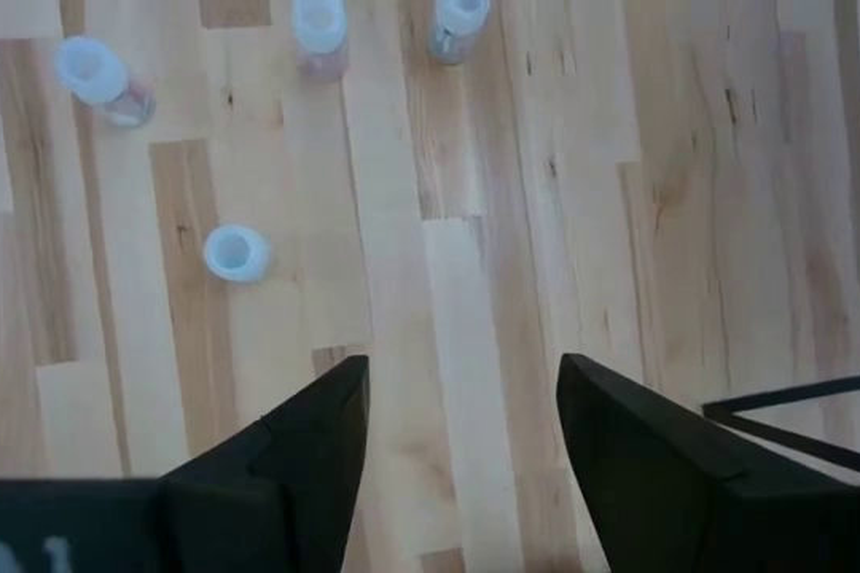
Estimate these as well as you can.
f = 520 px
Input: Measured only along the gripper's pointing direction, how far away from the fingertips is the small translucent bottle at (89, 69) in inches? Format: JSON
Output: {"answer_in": 8.5}
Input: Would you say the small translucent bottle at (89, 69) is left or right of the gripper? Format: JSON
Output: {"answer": "left"}
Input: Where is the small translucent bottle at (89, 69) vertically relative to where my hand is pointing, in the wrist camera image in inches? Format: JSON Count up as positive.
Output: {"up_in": 2.8}
